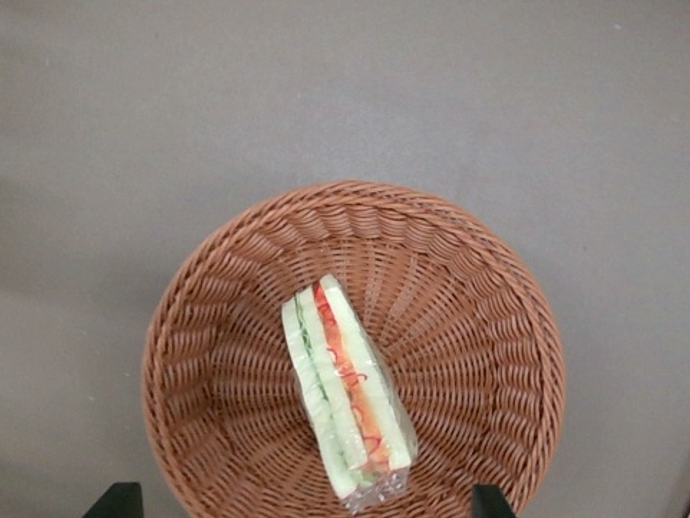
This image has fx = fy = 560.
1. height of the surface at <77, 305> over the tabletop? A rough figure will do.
~0 cm.
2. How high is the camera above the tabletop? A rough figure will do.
~43 cm.
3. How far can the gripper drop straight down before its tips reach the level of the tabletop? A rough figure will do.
~27 cm.
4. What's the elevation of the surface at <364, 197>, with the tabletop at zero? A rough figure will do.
~6 cm.
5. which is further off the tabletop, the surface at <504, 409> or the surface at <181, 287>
The surface at <181, 287>.
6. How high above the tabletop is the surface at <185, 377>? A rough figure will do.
~3 cm.
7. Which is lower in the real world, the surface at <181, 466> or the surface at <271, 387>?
The surface at <271, 387>.
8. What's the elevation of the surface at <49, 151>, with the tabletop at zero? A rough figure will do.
~0 cm.
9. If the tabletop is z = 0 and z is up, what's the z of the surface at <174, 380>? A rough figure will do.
~4 cm.
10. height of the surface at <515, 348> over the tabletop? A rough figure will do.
~3 cm.
